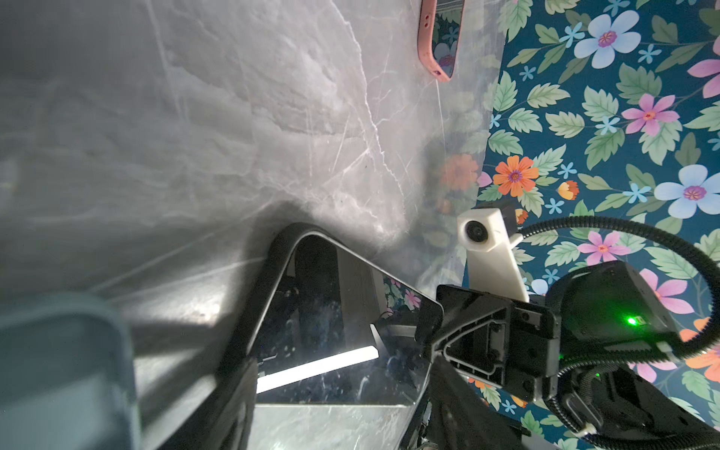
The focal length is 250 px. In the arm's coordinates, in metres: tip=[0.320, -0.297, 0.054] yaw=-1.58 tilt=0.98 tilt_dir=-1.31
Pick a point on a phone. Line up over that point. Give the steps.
Phone: at (448, 21)
Where the gripper would land: (294, 345)
Gap right in the image ≈ 0.189 m
Gap up in the image ≈ 0.182 m
Image right, in the arm's axes = (cos(yaw), sin(yaw)) = (cos(-1.58), sin(-1.58)) = (-0.009, -1.000)
Image up, in the arm's axes = (-sin(yaw), cos(yaw)) = (1.000, -0.009)
Move = gap right × image right + gap up × image up = 0.189 × (-0.009, -1.000) + 0.182 × (1.000, -0.009) = (0.180, -0.191) m
Target = tip + move = (0.320, -0.297) + (0.180, -0.191) = (0.500, -0.488) m
Distance to move = √(0.180² + (-0.191)²) = 0.262 m
Lined up already (within 0.02 m)? 0.262 ≥ 0.02, so no
